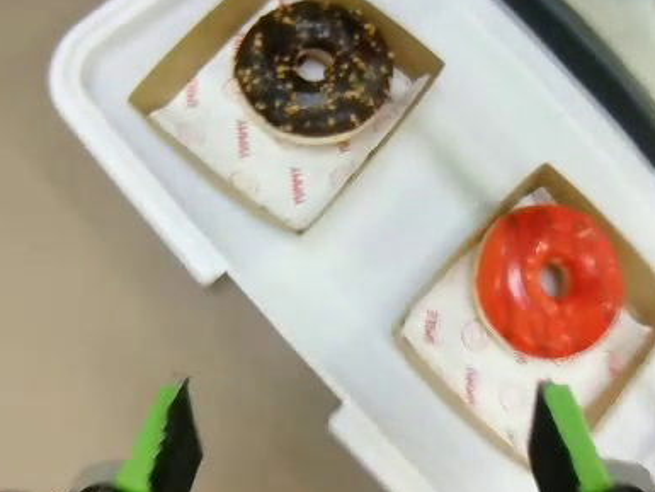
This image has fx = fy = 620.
how far past the spot at pixel (553, 406) is the spot at pixel (208, 399), depth-wise
(1) 0.39 m (2) 0.13 m (3) 0.22 m
=> 3
From where this photo was taken, how far away is the dark chocolate donut at pixel (310, 68)?
(1) 0.19 m (2) 0.09 m (3) 0.38 m (4) 0.76 m
=> 3
Next, the distance between the dark chocolate donut at pixel (310, 68) and the red donut at pixel (550, 278).
(1) 0.51 m (2) 0.32 m (3) 0.20 m
=> 3
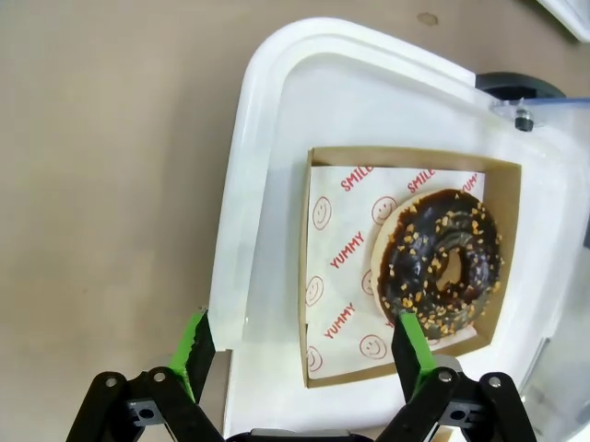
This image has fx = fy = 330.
From where this photo was taken, how far away is the spot at pixel (322, 360)?
(1) 0.20 m (2) 0.10 m
=> 1
Next, the distance between the spot at pixel (403, 237) and the spot at pixel (27, 86).
(1) 0.06 m (2) 0.23 m (3) 0.12 m
=> 2
